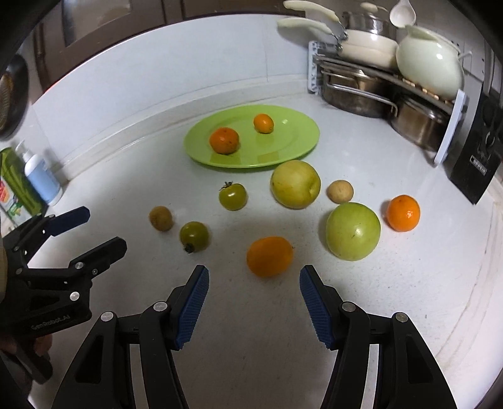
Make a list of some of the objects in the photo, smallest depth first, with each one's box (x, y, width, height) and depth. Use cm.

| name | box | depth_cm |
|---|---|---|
| green apple | [326, 202, 55, 59] | 13.5 |
| orange fruit | [246, 237, 47, 40] | 14.5 |
| orange fruit | [386, 195, 34, 37] | 15.5 |
| green tomato | [179, 221, 30, 33] | 16.8 |
| green apple | [270, 160, 51, 49] | 17.7 |
| small brown fruit | [149, 206, 25, 25] | 18.8 |
| small brown fruit | [327, 180, 27, 24] | 19.2 |
| green tomato | [219, 182, 29, 29] | 19.7 |
| orange fruit | [209, 127, 30, 27] | 25.0 |
| orange fruit | [253, 114, 21, 20] | 29.0 |
| green plate | [184, 105, 136, 63] | 29.3 |
| stainless steel pot | [320, 64, 77, 54] | 30.6 |

